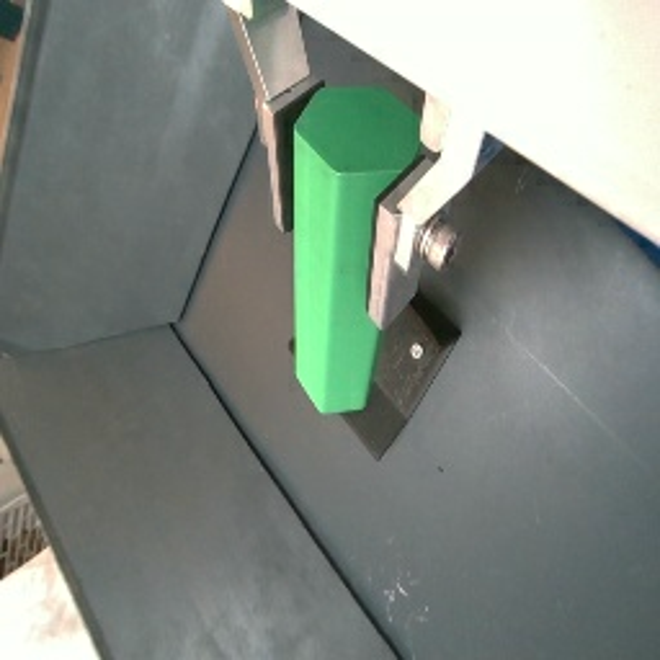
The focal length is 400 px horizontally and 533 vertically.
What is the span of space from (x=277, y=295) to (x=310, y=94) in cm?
31.5

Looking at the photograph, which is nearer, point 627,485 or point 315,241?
point 315,241

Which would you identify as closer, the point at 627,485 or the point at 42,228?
the point at 627,485

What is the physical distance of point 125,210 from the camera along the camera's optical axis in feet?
1.480

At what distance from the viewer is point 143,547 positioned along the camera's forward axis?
1.383ft

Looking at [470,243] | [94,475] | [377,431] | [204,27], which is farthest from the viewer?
[94,475]

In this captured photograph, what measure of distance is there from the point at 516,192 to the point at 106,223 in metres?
0.423

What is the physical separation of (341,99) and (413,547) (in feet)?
1.111

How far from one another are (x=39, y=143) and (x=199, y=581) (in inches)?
14.95

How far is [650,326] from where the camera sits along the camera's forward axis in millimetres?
282

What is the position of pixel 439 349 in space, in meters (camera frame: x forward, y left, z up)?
(0.286, -0.083, -0.010)

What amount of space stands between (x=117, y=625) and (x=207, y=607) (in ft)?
0.290

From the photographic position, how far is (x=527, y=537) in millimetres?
331

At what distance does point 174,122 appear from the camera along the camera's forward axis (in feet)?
1.378

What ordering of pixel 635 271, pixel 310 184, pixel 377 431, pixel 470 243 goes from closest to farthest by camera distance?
1. pixel 310 184
2. pixel 635 271
3. pixel 470 243
4. pixel 377 431

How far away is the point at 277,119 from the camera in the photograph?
0.406ft

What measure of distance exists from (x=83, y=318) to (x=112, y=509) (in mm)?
183

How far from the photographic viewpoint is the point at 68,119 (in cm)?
40.9

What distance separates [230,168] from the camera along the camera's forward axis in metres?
0.445

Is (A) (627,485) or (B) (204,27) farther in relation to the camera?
(B) (204,27)

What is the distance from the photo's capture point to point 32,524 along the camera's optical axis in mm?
935

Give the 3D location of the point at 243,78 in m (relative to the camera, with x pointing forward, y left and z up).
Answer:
(0.411, 0.081, 0.194)

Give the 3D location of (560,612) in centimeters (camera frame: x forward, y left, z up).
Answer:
(32.2, -19.3, -17.1)
